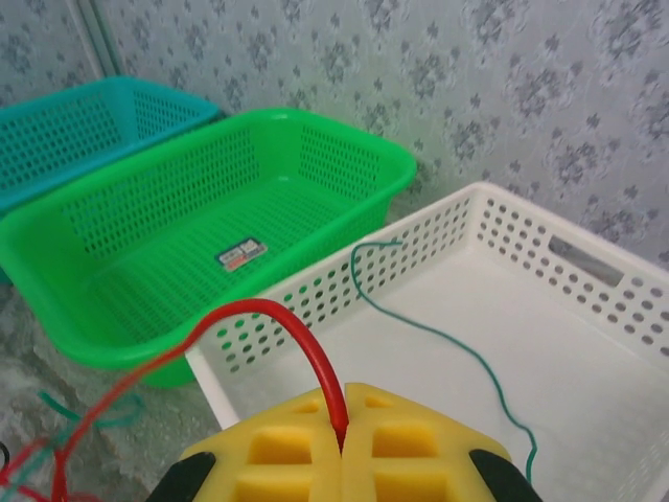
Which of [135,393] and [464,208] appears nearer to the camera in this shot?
[135,393]

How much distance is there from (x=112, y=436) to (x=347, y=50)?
0.457m

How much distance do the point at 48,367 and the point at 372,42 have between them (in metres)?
0.466

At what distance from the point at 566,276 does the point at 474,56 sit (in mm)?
239

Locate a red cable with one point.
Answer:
(282, 312)

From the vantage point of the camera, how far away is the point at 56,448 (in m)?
0.312

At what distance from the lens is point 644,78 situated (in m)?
0.360

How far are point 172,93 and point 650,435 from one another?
66.6 cm

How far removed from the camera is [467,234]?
1.512ft

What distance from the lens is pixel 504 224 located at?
0.423 m

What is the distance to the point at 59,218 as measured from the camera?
0.408 metres

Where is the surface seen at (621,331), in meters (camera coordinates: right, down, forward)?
(0.255, 0.071, 0.361)

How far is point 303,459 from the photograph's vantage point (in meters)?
0.071

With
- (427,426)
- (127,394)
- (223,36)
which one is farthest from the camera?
(223,36)

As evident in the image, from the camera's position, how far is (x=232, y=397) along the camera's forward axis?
1.092ft

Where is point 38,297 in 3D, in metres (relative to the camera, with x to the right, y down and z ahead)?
(-0.220, 0.034, 0.299)

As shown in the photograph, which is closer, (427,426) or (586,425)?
(427,426)

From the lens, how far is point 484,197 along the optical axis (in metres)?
0.428
